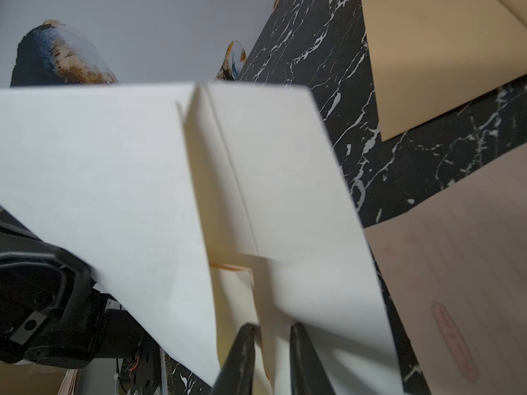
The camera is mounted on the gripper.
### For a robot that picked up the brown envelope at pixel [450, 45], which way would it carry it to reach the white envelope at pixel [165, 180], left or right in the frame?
left

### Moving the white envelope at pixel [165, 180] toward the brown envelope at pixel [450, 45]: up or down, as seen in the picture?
up

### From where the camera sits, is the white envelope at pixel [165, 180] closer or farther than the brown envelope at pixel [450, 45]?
closer

